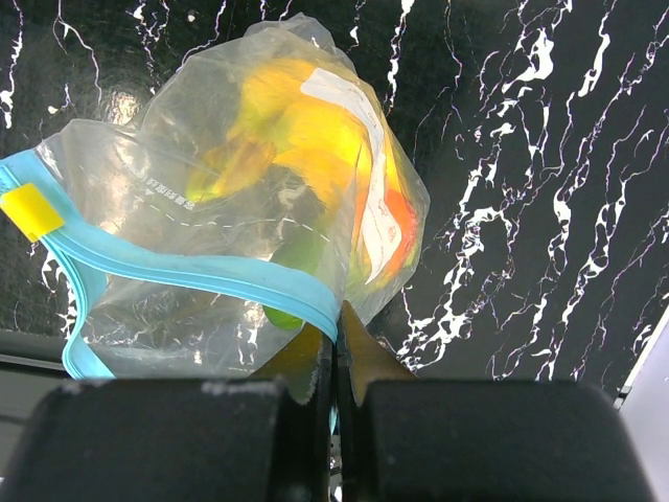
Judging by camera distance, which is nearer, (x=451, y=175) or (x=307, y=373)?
(x=307, y=373)

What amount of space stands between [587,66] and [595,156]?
81 millimetres

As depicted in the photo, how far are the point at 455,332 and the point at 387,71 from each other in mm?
259

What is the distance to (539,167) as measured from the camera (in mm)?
378

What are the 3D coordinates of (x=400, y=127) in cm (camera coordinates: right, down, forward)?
(5.3, -10.9, 34.8)

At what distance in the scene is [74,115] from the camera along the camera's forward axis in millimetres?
310

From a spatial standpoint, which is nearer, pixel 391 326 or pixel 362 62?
pixel 362 62

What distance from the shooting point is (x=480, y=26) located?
0.332 metres

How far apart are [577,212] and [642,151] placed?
8.2 cm

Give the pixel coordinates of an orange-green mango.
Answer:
(405, 218)

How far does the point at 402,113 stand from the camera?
34.5cm

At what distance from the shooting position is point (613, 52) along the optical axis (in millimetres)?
354

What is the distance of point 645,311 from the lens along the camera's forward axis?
450mm

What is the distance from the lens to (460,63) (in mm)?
339

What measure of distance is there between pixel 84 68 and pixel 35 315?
213mm

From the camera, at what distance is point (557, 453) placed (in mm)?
30

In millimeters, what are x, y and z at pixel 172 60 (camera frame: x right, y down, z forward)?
(-126, -148, 308)
